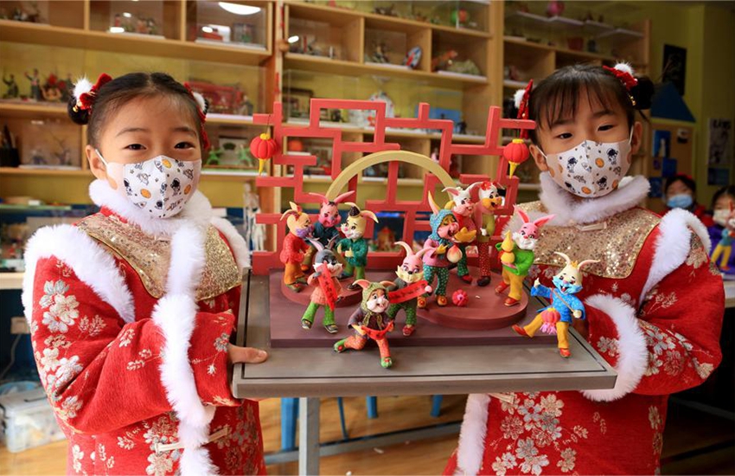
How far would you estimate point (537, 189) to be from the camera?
3.73 meters

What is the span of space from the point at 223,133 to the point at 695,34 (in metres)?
3.92

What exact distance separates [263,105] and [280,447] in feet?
5.97

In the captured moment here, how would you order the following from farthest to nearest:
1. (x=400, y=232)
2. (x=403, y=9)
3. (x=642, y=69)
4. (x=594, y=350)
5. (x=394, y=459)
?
(x=642, y=69) > (x=403, y=9) > (x=400, y=232) > (x=394, y=459) > (x=594, y=350)

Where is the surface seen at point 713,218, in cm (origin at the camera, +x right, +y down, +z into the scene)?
(167, -9, 263)

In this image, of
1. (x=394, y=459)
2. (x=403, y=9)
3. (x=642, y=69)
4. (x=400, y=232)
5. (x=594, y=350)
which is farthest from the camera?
(x=642, y=69)

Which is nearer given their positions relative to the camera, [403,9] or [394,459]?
[394,459]

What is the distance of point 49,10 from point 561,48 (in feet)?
10.6

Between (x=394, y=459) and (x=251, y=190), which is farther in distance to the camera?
(x=251, y=190)

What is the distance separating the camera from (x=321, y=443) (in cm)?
231

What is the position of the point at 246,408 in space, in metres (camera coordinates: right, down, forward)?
(-0.23, 0.33, 1.05)

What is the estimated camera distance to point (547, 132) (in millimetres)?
1099

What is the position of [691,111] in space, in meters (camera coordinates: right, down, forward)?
(2.68, -1.05, 4.50)

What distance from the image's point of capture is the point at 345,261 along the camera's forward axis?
3.10 feet

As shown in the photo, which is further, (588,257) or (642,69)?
(642,69)

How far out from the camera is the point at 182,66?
2920 millimetres

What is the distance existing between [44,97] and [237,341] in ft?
8.18

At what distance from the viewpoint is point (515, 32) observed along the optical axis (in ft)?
12.5

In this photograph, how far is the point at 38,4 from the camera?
2.62 meters

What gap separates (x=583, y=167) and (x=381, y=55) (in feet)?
8.32

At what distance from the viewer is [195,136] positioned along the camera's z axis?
1.01m

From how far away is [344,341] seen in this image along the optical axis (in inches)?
30.4

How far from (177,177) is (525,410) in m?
0.77
